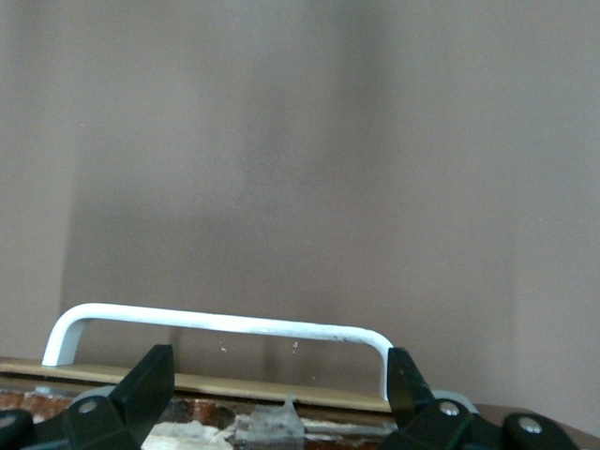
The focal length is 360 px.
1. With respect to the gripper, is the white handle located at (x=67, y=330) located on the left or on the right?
left
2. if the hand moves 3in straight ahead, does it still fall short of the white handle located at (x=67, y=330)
no
